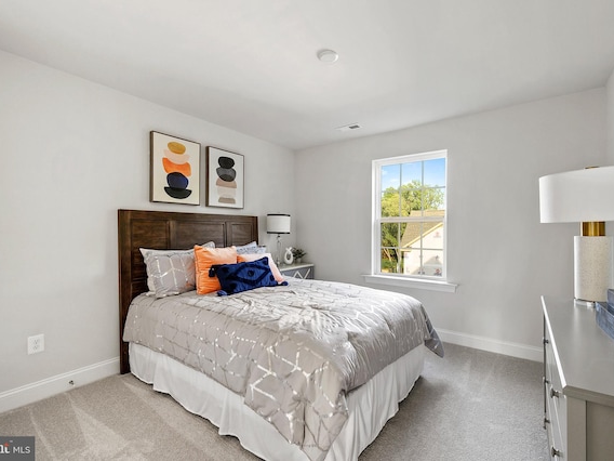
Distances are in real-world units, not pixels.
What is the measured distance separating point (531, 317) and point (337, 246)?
229cm

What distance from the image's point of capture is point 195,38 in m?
2.02

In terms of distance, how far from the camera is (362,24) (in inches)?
74.4

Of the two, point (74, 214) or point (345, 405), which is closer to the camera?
point (345, 405)

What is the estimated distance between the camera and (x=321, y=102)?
3.03 metres

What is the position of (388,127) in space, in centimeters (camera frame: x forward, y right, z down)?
(372, 97, -123)

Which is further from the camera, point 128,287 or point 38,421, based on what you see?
point 128,287

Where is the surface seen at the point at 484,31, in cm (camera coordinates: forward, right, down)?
(195, 111, -124)

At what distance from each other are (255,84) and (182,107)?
0.97 m

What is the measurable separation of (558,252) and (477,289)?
0.79 m

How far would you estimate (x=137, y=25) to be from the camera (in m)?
1.90

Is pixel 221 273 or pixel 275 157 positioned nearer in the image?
pixel 221 273

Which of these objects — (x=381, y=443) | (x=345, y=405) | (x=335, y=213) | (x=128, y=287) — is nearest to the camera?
(x=345, y=405)

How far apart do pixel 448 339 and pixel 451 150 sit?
210 cm

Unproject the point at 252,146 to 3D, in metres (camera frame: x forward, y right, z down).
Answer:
(4.15, -0.73, -1.11)

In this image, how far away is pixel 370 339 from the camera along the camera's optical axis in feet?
6.11

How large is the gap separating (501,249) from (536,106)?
4.60ft

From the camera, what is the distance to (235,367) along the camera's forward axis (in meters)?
1.83

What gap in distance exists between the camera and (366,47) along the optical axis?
6.93 ft

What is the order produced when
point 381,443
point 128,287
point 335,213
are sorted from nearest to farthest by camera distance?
1. point 381,443
2. point 128,287
3. point 335,213

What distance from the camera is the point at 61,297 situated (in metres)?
2.46

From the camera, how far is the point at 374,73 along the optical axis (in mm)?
2458

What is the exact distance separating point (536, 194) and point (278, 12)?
2.80 metres
